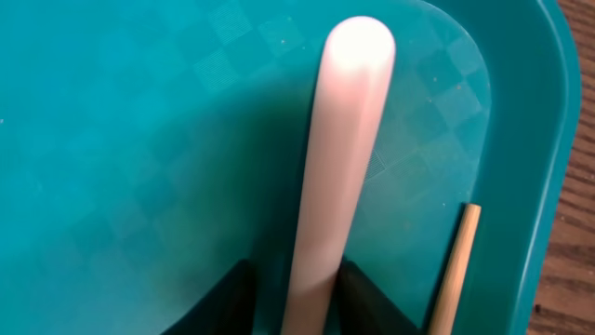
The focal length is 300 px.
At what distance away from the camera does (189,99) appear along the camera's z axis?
0.098 metres

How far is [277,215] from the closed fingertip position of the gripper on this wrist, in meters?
0.020

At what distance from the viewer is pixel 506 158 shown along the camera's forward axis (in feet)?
0.293

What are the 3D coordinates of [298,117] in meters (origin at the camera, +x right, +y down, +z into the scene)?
(0.001, -0.016, 0.097)

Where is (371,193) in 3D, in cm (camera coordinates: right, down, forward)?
(2.5, 0.9, 9.7)

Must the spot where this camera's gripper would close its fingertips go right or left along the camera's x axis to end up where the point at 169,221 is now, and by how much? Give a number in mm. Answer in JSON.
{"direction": "left", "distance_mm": 41}

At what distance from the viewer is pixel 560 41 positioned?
81mm

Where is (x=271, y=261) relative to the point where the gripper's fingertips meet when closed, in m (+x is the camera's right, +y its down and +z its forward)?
(-0.007, -0.004, 0.002)

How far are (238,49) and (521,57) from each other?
8.6 cm

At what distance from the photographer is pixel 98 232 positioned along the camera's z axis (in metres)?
0.099

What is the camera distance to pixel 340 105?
0.090 meters

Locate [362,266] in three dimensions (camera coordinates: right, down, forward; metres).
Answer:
(0.022, 0.032, 0.097)

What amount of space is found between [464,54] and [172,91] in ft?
0.311

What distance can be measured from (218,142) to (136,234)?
0.133 ft

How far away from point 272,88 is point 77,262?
0.086 m

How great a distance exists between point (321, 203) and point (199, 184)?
4.0 centimetres

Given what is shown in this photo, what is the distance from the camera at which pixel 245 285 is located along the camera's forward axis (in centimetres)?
8.4

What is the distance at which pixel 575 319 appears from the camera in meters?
0.097

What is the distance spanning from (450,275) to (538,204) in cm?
3.1

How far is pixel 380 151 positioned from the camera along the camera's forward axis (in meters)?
0.097

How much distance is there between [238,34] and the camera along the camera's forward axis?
97 millimetres
